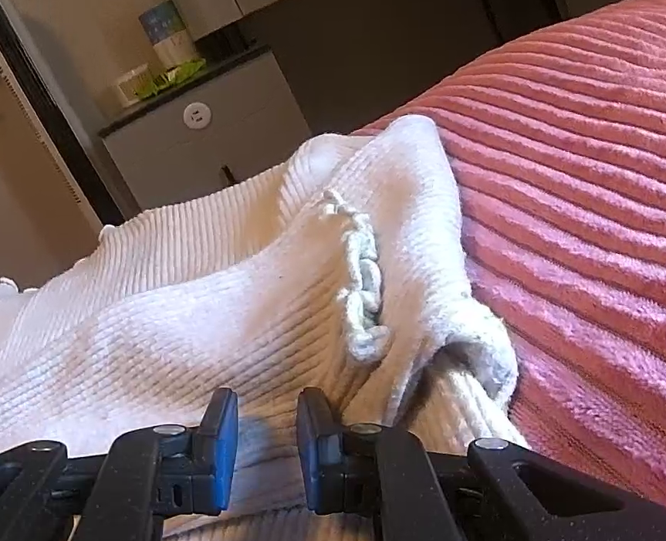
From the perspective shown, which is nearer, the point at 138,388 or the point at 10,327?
the point at 138,388

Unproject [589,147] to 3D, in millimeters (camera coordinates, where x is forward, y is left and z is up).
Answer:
(189, -93, 44)

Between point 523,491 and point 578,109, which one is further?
point 578,109

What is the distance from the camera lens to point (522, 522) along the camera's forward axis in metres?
0.07

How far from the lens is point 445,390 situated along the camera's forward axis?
12.1 centimetres

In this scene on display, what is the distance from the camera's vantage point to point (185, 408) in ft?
0.52

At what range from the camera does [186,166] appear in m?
1.15

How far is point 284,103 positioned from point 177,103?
21.8 cm

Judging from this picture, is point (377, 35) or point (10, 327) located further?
point (377, 35)

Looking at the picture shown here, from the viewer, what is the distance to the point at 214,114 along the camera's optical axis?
1.13 m

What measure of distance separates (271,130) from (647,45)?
3.255ft

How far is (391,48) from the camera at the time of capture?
153.1 centimetres

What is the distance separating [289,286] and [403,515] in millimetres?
100

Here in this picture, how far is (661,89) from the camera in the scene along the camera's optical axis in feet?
0.64

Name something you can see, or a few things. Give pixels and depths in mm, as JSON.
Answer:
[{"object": "sweater", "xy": [197, 320], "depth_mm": 171}]

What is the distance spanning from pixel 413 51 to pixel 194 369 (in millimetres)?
1559

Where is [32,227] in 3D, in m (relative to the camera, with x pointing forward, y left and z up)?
(1.541, 0.890, 0.130)

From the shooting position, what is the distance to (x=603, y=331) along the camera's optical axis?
0.12 metres
